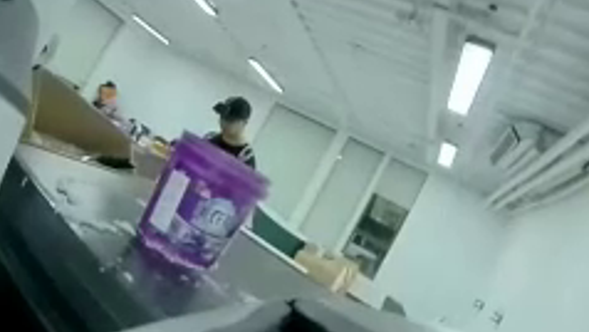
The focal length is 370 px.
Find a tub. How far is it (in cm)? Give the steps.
Location: (196, 211)
Edges: (156, 181), (239, 231)
Size in pixels = sqrt((239 - 156)^2 + (231 - 181)^2) = 97 px
Real size ≈ 13.8 cm
Depth = focal length * real size / size in pixels = 370 * 13.8 / 97 = 52.6 cm
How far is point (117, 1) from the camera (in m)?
4.711
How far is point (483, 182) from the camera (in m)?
4.248
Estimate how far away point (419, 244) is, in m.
4.268
